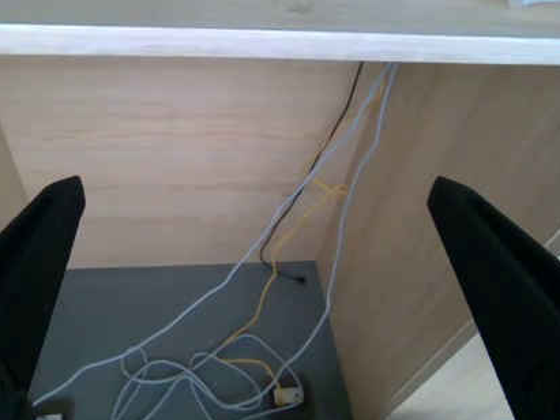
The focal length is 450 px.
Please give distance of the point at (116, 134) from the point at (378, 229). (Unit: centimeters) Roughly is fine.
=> approx 56 centimeters
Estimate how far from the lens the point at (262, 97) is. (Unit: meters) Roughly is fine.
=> The camera is 0.88 meters from the point at (262, 97).
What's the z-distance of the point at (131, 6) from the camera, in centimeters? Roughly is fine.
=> I'd say 26 centimeters.
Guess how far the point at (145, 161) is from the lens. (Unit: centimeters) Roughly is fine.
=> About 95 centimeters from the camera.
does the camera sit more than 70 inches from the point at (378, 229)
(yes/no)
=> No
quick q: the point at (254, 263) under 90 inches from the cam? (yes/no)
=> Yes
